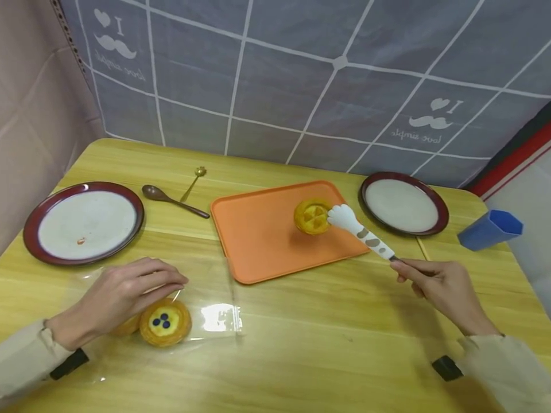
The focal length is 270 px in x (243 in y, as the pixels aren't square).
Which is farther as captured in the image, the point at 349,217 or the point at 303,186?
the point at 303,186

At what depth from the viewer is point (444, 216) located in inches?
25.12

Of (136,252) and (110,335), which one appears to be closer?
(110,335)

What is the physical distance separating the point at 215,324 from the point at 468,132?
0.65 m

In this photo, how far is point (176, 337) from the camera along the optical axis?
0.38 metres

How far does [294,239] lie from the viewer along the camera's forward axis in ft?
1.74

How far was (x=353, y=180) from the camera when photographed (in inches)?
28.01

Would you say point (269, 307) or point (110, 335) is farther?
point (269, 307)

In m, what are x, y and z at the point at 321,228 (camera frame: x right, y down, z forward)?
(0.081, 0.044, 0.479)

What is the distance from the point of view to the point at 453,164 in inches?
26.85

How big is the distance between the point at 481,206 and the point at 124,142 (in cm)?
89.5

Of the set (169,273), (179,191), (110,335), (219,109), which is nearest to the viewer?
(169,273)

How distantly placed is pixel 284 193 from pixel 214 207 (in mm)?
154

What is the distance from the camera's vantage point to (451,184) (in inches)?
29.34

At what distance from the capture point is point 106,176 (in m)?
0.55

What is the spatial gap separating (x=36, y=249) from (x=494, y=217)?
847 millimetres

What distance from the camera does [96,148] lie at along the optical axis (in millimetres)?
600

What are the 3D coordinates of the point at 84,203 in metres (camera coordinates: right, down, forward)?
(-0.388, -0.008, 0.511)

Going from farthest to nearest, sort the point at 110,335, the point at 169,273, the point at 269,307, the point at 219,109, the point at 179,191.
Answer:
the point at 179,191 → the point at 219,109 → the point at 269,307 → the point at 110,335 → the point at 169,273

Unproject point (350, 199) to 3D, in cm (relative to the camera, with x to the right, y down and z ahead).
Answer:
(17.7, -1.8, 65.4)

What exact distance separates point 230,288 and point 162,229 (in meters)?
0.19

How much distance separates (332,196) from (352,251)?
0.14m

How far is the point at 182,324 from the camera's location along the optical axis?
396mm
